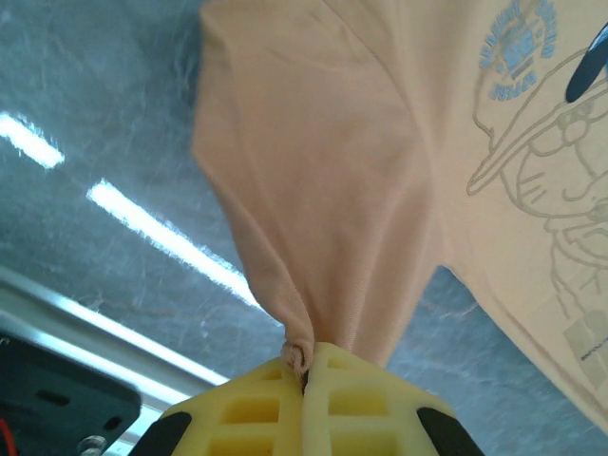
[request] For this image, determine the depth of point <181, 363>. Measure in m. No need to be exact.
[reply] 0.21 m, roughly.
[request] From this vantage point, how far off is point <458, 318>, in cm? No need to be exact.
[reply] 26 cm.
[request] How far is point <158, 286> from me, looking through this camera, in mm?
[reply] I'd say 187 mm.
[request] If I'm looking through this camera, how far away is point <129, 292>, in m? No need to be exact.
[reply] Roughly 0.18 m.
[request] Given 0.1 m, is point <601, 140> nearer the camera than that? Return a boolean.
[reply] false
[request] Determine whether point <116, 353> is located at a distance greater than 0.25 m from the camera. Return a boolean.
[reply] false
